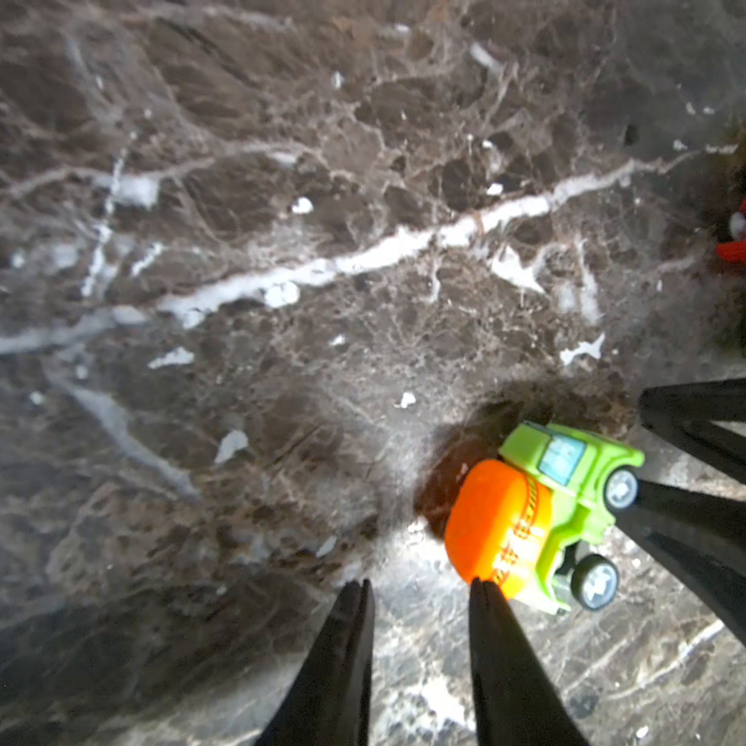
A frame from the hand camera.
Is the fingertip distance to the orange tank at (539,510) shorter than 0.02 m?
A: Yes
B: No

B: No

